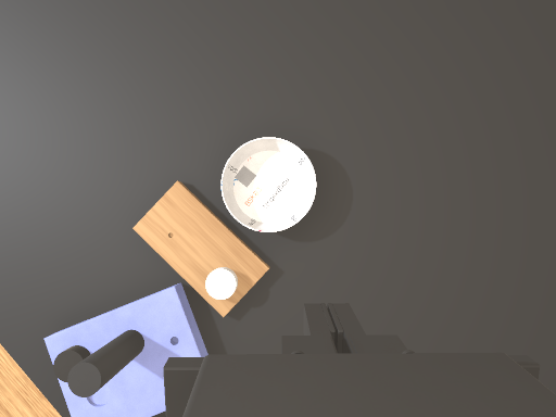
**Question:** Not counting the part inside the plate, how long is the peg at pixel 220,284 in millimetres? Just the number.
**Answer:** 10

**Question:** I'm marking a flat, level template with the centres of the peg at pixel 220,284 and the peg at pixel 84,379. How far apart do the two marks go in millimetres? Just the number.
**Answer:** 107

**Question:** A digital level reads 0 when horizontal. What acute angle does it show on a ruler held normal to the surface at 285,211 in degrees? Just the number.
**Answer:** 89

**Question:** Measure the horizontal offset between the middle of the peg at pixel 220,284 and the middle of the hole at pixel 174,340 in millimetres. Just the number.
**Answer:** 73

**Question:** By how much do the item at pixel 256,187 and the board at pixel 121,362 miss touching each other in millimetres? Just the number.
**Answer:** 91

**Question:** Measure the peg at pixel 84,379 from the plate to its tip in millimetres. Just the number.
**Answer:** 69

